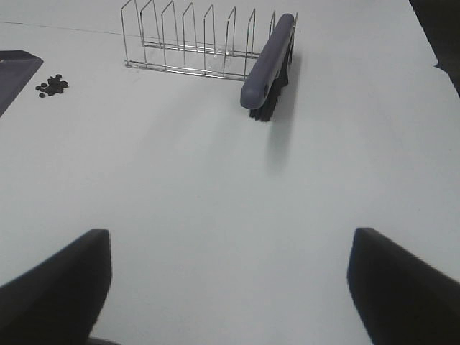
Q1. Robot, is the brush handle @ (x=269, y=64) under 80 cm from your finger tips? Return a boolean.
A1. true

